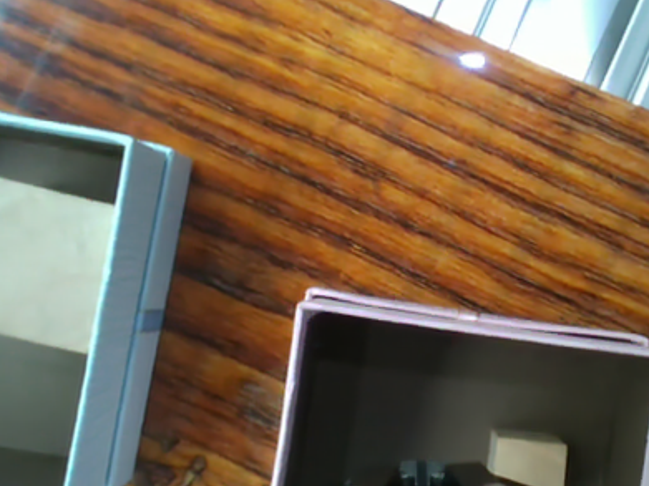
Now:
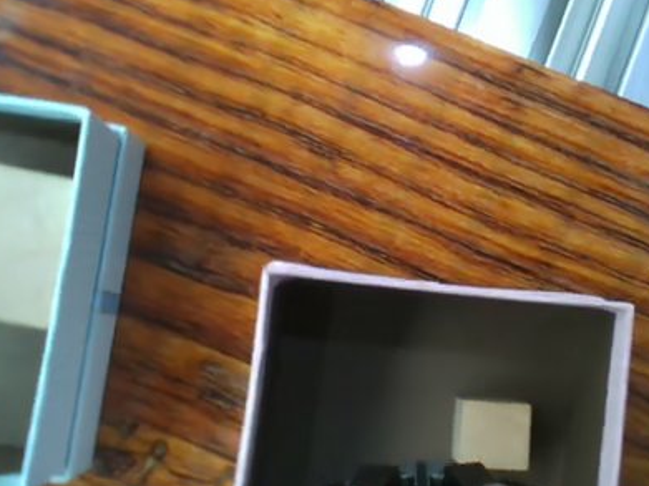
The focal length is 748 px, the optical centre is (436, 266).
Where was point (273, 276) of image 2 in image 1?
[306, 310]
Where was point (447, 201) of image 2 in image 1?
[491, 227]
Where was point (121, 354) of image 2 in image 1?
[164, 369]
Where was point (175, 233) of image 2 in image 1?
[218, 250]
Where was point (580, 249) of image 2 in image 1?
[627, 281]
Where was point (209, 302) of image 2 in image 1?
[250, 321]
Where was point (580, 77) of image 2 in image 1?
[637, 99]
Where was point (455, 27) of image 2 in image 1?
[508, 47]
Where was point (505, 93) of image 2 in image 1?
[557, 117]
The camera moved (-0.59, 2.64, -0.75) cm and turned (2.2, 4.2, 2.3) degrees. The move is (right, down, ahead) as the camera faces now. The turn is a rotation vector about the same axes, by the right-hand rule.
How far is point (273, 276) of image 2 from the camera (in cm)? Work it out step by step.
Same point in image 1: (306, 310)
Lens distortion: small
Without the rotation = (306, 310) rotated by (-2.2, -4.2, -2.3) degrees = (251, 346)
Shift in y = 346 - 276 = 70 px
Pixels from centre = 346 - 266 = 80 px
Depth = (focal length * move down - pixels from centre * move ahead) / shift = (748 * 2.64 - 80 * (-0.75)) / 70 = (1974.72 - (-60)) / 70 = 2034.72 / 70 = 29.1 cm
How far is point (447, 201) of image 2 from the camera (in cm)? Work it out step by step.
Same point in image 1: (491, 227)
Lens distortion: small
Without the rotation = (491, 227) rotated by (-2.2, -4.2, -2.3) degrees = (435, 255)
Shift in y = 255 - 201 = 54 px
Pixels from centre = 255 - 266 = -11 px
Depth = (focal length * move down - pixels from centre * move ahead) / shift = (748 * 2.64 - (-11) * (-0.75)) / 54 = (1974.72 - 8.25) / 54 = 1966.47 / 54 = 36.4 cm
